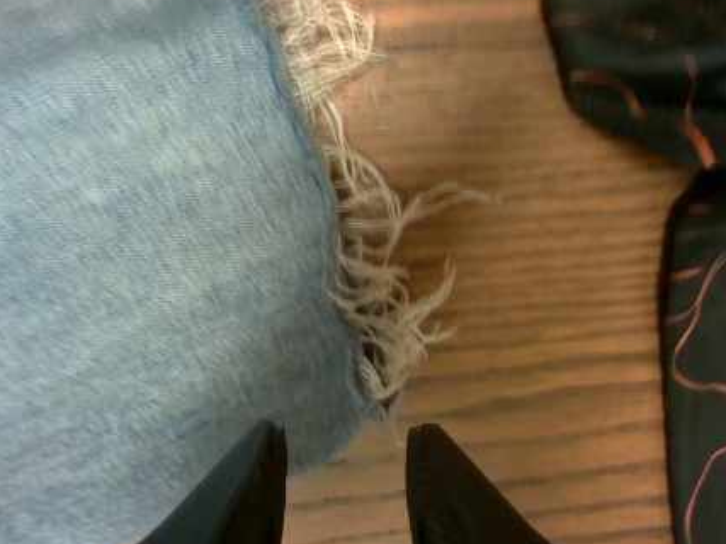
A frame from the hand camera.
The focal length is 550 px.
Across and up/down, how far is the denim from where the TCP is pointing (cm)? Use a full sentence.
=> The horizontal and vertical correction to target the denim is 7.0 cm to the left and 2.0 cm up.
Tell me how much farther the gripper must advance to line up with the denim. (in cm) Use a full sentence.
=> The gripper's remaining advance to be level with the denim is 6.0 cm.
